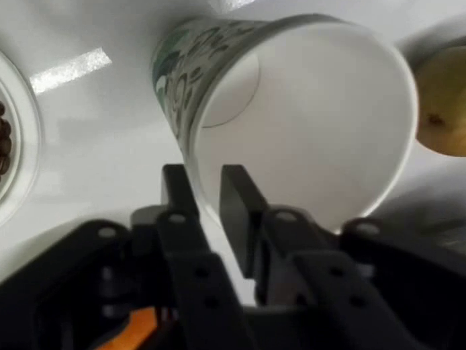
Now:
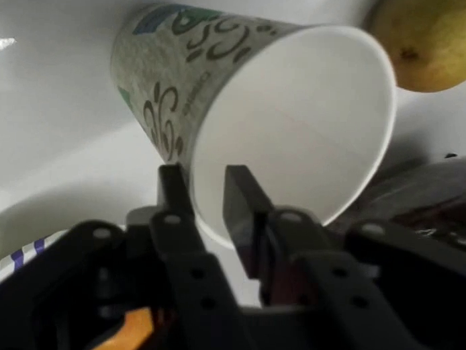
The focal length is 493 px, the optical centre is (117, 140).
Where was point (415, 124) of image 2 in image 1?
[459, 184]
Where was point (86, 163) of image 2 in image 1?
[126, 194]
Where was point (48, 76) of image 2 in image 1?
[96, 118]
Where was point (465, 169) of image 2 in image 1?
out of view
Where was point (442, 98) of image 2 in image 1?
out of view
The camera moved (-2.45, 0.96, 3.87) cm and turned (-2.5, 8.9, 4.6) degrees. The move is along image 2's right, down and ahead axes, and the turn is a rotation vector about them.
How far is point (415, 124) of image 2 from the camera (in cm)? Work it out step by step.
Match in image 1: (459, 184)
Lens distortion: small
Corrected for the turn = (459, 184) rotated by (2.5, -8.9, -4.6) degrees = (357, 137)
Parallax in x = 357 − 415 = -58 px
Pixels from centre = 357 − 117 = 240 px
Depth = (focal length × move right − pixels from centre × move ahead) / parallax = (493 × (-2.45) − 240 × 3.87) / (-58) = (-1207.85 − 928.8) / (-58) = -2136.65 / (-58) = 36.8 cm
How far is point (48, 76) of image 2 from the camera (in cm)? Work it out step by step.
Match in image 1: (96, 118)
Lens distortion: small
Corrected for the turn = (96, 118) rotated by (2.5, -8.9, -4.6) degrees = (15, 101)
Parallax in x = 15 − 48 = -33 px
Pixels from centre = 15 − 117 = -102 px
Depth = (focal length × move right − pixels from centre × move ahead) / parallax = (493 × (-2.45) − (-102) × 3.87) / (-33) = (-1207.85 − (-394.74)) / (-33) = -813.11 / (-33) = 24.6 cm
